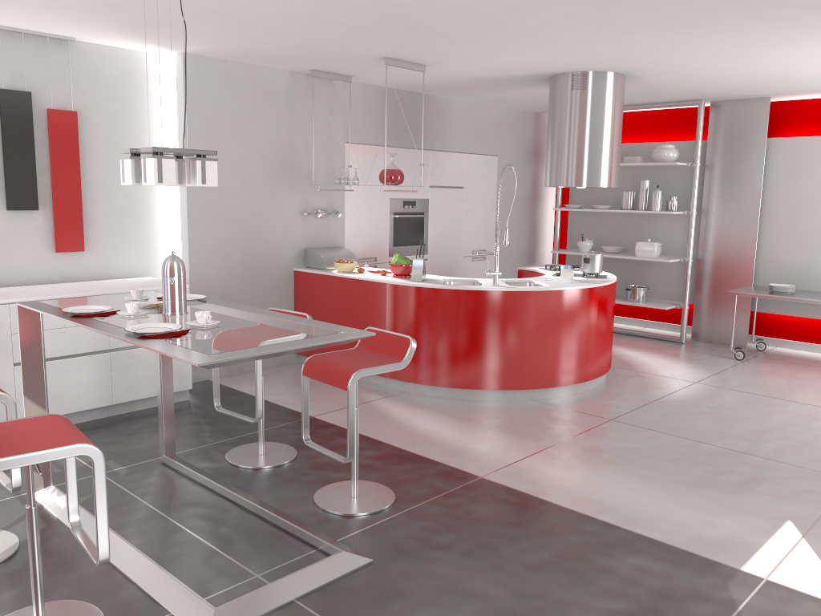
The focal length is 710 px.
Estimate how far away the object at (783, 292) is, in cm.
694.5
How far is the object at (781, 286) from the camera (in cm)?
693.7
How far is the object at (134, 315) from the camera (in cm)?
319.2
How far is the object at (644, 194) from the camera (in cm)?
784.9
